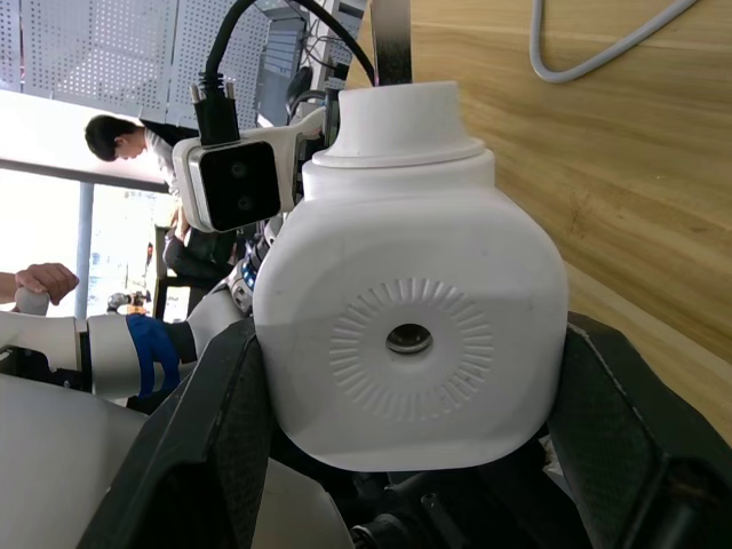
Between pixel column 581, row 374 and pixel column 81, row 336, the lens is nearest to pixel column 581, row 374.
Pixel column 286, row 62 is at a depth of 101.4 centimetres.
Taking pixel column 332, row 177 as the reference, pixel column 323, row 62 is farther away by 77.9 centimetres.
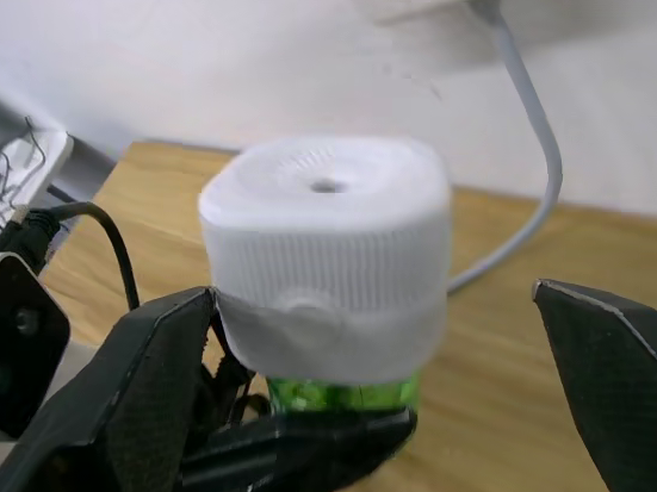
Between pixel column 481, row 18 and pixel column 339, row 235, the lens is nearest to pixel column 339, row 235.
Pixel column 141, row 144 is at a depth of 56.8 centimetres.
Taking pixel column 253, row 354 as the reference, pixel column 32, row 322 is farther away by 3.1 centimetres.
